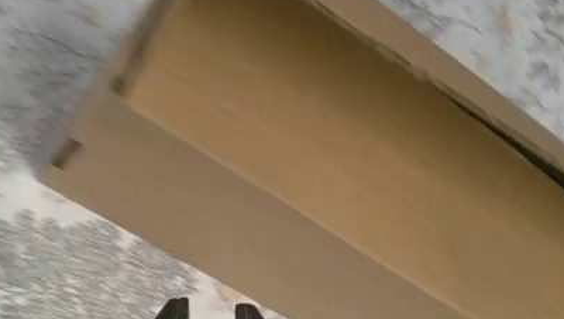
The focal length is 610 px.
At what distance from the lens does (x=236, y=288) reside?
1.153 ft

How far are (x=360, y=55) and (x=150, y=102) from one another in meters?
0.057

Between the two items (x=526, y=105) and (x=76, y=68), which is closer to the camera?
(x=76, y=68)

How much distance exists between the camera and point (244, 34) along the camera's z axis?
0.156 meters

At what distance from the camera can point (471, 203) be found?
18.6 centimetres

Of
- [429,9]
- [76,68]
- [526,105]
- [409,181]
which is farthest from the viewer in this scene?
[526,105]

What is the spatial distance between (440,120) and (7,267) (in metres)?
0.233

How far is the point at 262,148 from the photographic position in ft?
0.534

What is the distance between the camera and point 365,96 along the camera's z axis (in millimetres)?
170

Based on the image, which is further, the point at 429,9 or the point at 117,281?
the point at 429,9

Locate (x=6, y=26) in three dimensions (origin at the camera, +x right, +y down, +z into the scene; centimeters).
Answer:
(-14.7, -7.1, 31.9)

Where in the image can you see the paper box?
(413, 218)

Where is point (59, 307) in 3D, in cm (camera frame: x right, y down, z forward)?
(-12.0, 7.9, 31.1)

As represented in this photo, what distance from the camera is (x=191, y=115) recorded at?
0.511 feet

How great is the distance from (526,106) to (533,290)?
12.22 inches

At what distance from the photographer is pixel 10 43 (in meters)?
0.319

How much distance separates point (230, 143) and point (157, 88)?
24 millimetres

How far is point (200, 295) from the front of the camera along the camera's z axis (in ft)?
1.142
